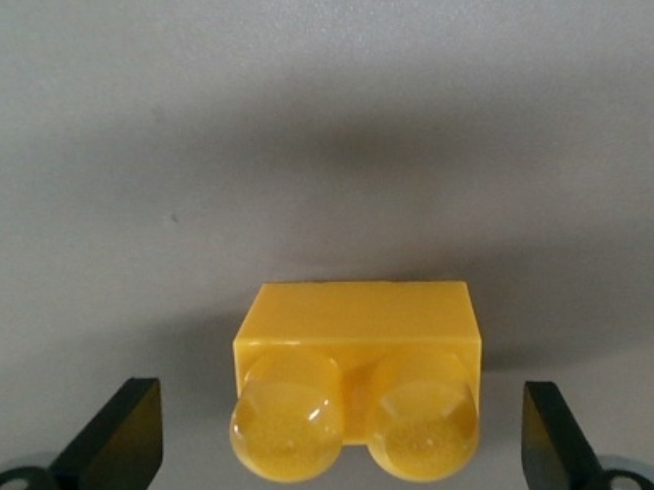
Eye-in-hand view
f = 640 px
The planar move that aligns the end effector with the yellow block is 0 mm left and 9 mm up.
